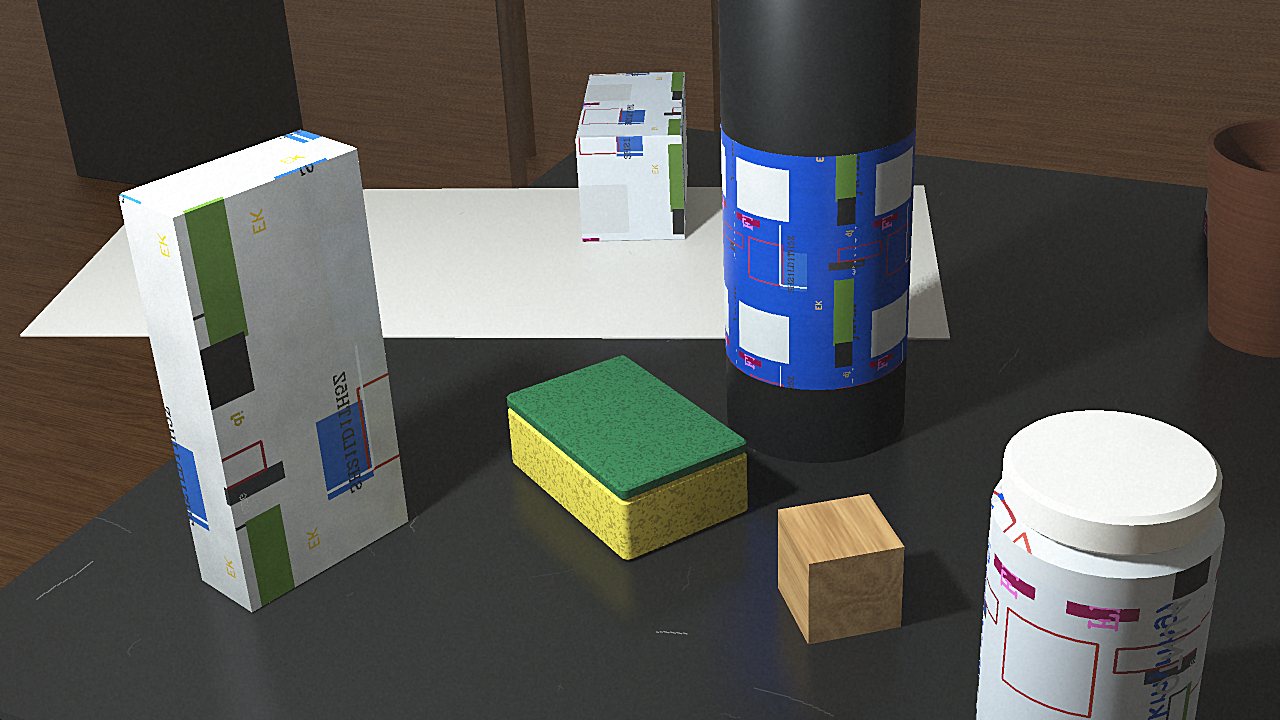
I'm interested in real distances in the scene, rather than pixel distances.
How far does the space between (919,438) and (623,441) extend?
157 mm

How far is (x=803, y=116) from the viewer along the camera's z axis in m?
0.67

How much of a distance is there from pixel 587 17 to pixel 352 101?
756 millimetres

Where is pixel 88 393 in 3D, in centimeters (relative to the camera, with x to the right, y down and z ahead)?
(-81.4, 4.9, 232.4)

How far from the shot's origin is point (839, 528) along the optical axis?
0.63 m

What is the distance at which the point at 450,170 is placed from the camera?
120.22 inches

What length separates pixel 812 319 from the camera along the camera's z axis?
0.71 metres

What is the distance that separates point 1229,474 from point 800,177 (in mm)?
245

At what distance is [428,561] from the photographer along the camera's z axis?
27.30 inches

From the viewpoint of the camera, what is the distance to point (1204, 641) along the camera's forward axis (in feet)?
1.72

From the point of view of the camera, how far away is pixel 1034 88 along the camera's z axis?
3.32 meters

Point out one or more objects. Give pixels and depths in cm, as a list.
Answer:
- sponge [628, 455]: 69.1 cm
- box [270, 360]: 63.3 cm

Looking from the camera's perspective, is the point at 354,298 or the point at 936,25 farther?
the point at 936,25

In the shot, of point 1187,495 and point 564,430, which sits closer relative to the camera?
point 1187,495

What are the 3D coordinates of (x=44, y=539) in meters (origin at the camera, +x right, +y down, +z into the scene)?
(-0.752, 0.227, 1.990)

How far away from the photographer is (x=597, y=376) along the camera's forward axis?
75.5cm

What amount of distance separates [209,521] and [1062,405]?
16.29 inches

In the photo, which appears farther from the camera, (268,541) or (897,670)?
(268,541)
